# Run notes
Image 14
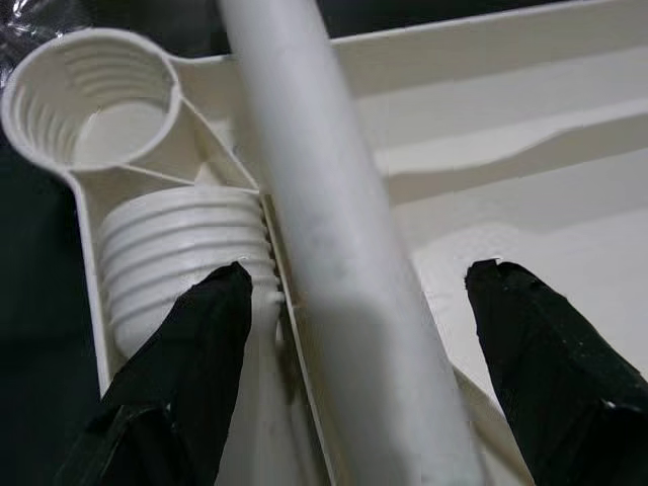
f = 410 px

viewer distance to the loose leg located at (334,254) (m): 0.104
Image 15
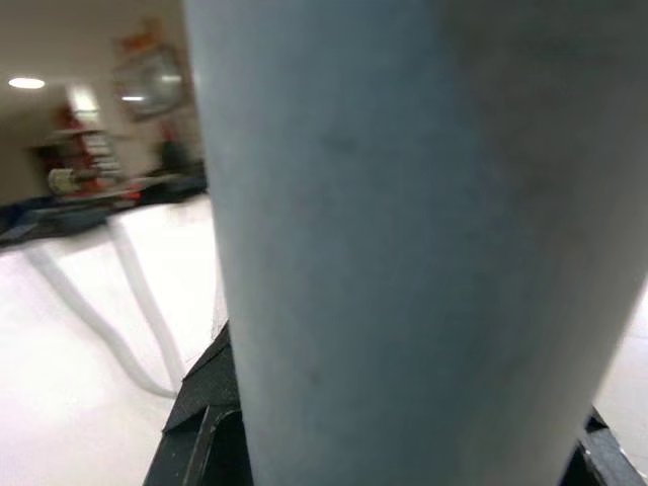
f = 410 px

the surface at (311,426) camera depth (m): 0.062
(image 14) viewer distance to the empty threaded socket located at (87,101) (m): 0.147
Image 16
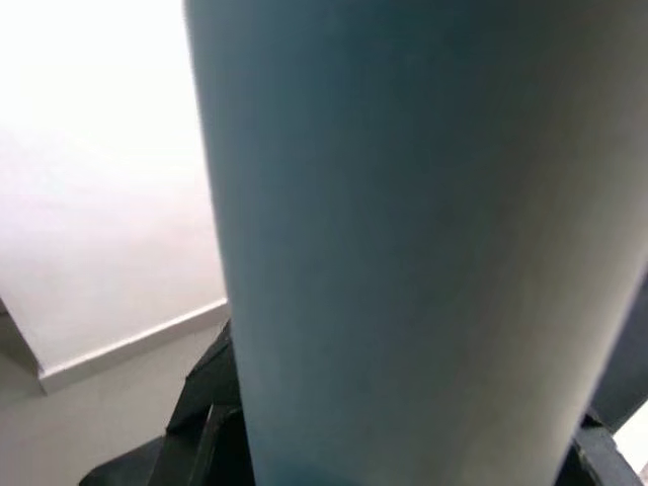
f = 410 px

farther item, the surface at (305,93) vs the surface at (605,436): surface at (605,436)
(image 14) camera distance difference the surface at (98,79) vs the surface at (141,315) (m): 0.039
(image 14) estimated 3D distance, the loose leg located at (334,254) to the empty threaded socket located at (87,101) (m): 0.111
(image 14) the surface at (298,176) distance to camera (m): 0.111
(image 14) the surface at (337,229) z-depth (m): 0.105
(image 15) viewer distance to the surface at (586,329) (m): 0.059
